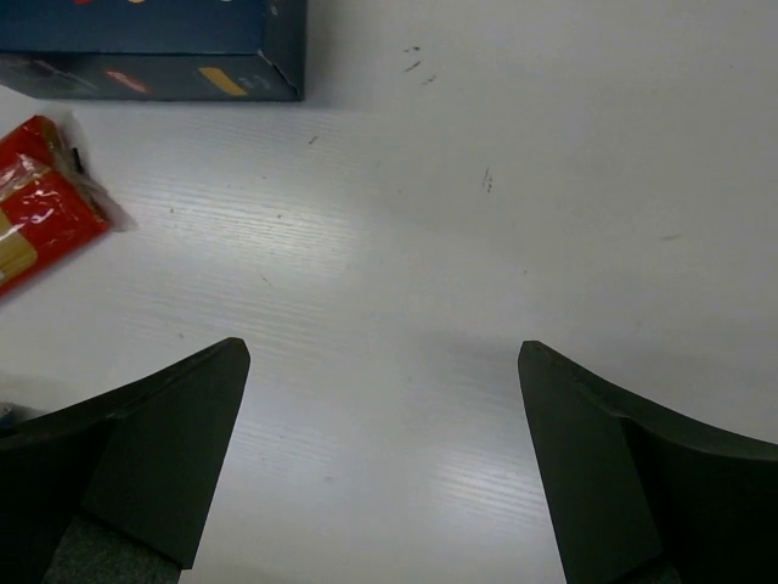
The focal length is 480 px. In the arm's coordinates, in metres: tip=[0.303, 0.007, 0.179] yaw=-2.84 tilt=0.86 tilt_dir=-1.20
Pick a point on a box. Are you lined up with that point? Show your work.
Box: at (158, 49)
Where the gripper would land if lowered straight down: (413, 315)
Gap right in the picture ≈ -0.127 m
Gap up in the picture ≈ 0.141 m
Picture right, in the arm's axes = (cos(yaw), sin(yaw)) = (cos(-2.84), sin(-2.84)) = (-0.955, -0.297)
Picture up, in the arm's axes = (-sin(yaw), cos(yaw)) = (0.297, -0.955)
Move = gap right · picture right + gap up · picture up = -0.127 · (-0.955, -0.297) + 0.141 · (0.297, -0.955) = (0.163, -0.097) m
Goal = tip + move = (0.303, 0.007) + (0.163, -0.097) = (0.466, -0.090) m
Length of the move = √(0.163² + (-0.097)²) = 0.190 m
Lined up (within 0.02 m)? 0.190 ≥ 0.02, so no
